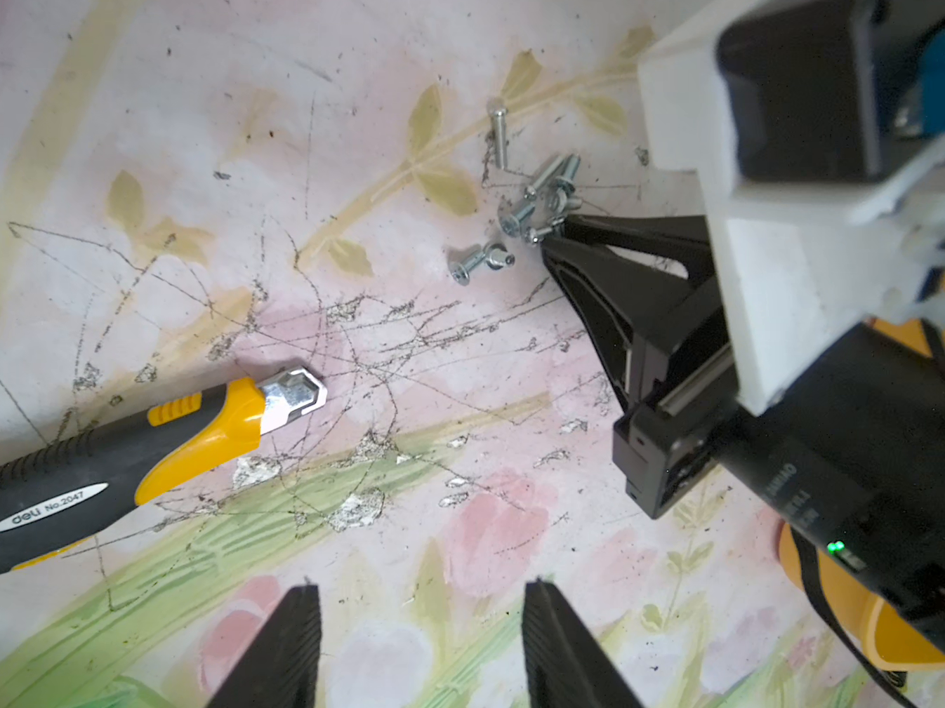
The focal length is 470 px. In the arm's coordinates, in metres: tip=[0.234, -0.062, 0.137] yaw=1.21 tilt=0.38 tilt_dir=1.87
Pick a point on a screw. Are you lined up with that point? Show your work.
Screw: at (498, 111)
Spot straight below the gripper: (338, 400)
Offset right in the image ≈ 0.071 m
Offset up in the image ≈ 0.113 m
Image right, in the arm's axes = (cos(yaw), sin(yaw)) = (cos(1.21), sin(1.21)) = (0.353, 0.936)
Image up, in the arm's axes = (-sin(yaw), cos(yaw)) = (-0.936, 0.353)
Move = offset right · image right + offset up · image up = 0.071 · (0.353, 0.936) + 0.113 · (-0.936, 0.353) = (-0.081, 0.106) m
Goal = tip + move = (0.234, -0.062) + (-0.081, 0.106) = (0.153, 0.044) m
Distance to move = √((-0.081)² + 0.106²) = 0.133 m
Lined up (within 0.02 m)? 0.133 ≥ 0.02, so no
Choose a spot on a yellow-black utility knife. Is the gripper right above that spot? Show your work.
Yellow-black utility knife: at (2, 521)
Spot straight below the gripper: (338, 400)
Offset right in the image ≈ -0.119 m
Offset up in the image ≈ -0.021 m
Image right, in the arm's axes = (cos(yaw), sin(yaw)) = (cos(1.21), sin(1.21)) = (0.353, 0.936)
Image up, in the arm's axes = (-sin(yaw), cos(yaw)) = (-0.936, 0.353)
Move = offset right · image right + offset up · image up = -0.119 · (0.353, 0.936) + (-0.021) · (-0.936, 0.353) = (-0.022, -0.119) m
Goal = tip + move = (0.234, -0.062) + (-0.022, -0.119) = (0.212, -0.181) m
Distance to move = √((-0.022)² + (-0.119)²) = 0.121 m
Lined up (within 0.02 m)? 0.121 ≥ 0.02, so no
